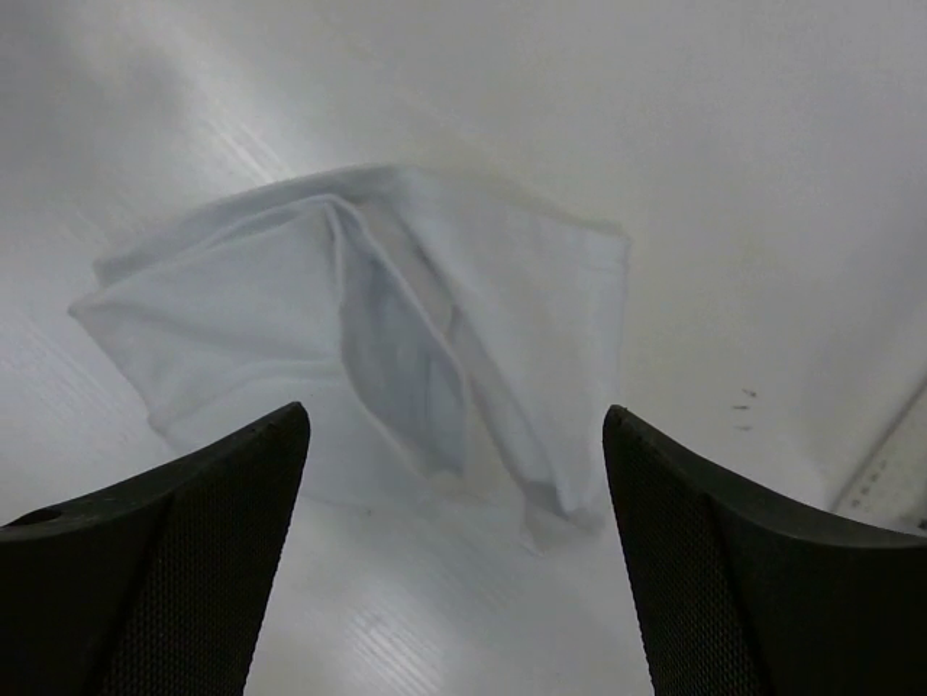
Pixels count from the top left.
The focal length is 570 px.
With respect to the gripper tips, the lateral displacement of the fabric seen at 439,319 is 1.6 cm left.
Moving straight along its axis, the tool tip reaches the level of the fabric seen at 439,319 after 13.4 cm.
